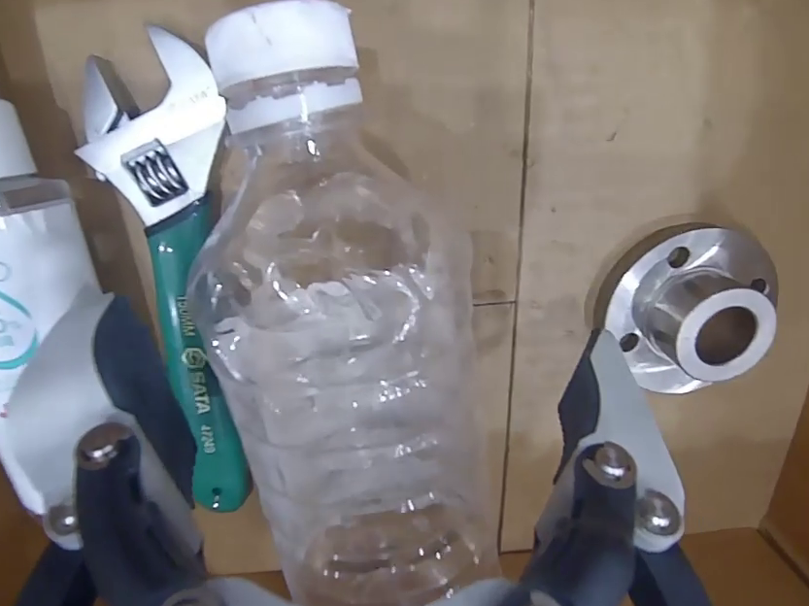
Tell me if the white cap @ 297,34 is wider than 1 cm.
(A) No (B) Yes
B
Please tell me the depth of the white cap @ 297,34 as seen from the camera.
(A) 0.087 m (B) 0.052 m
A
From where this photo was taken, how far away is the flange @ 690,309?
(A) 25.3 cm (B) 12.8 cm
B
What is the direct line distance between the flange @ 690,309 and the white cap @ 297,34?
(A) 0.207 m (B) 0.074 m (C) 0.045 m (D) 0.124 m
D
